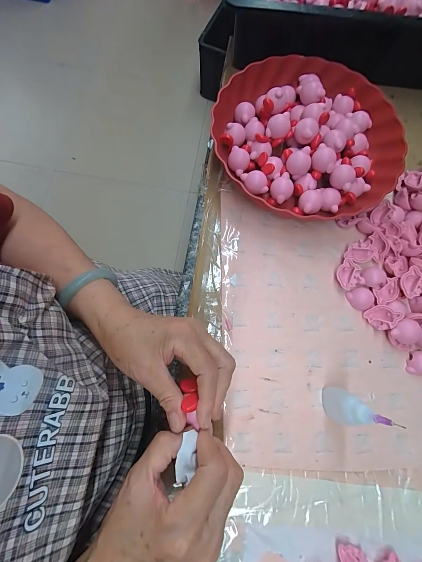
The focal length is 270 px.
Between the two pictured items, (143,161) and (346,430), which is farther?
(143,161)

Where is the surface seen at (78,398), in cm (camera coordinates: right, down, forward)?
(-10.2, 9.1, 20.4)

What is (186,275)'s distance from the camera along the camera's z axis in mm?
336

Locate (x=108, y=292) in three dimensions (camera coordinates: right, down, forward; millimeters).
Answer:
(-104, 12, 270)

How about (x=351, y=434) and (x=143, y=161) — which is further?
(x=143, y=161)

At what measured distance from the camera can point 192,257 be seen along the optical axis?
13.47 inches

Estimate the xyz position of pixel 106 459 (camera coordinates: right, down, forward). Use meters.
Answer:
(-0.103, 0.176, 0.262)

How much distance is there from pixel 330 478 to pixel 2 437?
0.300 m

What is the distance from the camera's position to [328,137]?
13.75 inches

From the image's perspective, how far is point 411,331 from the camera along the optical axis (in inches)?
11.91

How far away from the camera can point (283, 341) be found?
312mm

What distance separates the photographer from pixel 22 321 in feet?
0.636

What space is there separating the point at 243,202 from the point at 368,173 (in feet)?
0.579

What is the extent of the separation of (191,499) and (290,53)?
51.9cm

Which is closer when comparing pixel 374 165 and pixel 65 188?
pixel 374 165

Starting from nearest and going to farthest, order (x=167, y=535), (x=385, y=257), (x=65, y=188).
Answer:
(x=167, y=535)
(x=385, y=257)
(x=65, y=188)

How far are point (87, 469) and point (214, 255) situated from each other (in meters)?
0.245

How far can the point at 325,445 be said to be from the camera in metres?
0.287

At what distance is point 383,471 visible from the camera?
0.928 ft

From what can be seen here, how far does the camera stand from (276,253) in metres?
0.342

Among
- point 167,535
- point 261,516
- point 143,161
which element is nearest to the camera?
point 167,535

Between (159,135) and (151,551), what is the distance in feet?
6.297

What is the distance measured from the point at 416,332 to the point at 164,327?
0.938ft
